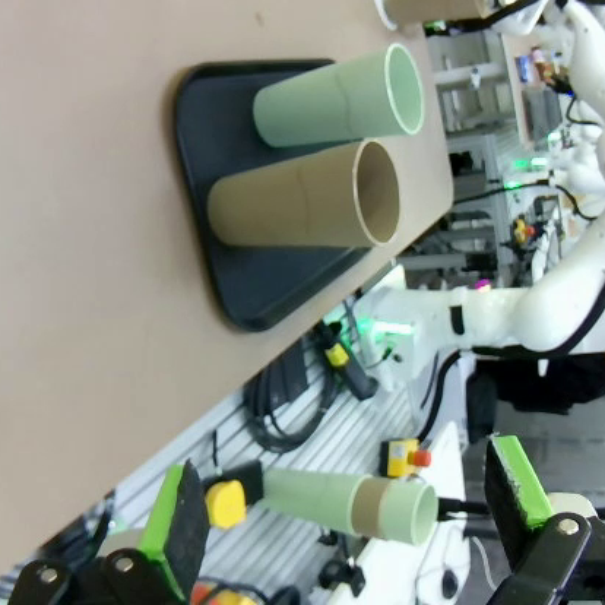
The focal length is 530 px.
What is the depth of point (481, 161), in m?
2.49
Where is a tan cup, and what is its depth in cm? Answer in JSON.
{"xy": [335, 196], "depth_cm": 39.2}
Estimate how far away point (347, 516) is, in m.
0.65
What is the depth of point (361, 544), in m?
0.94
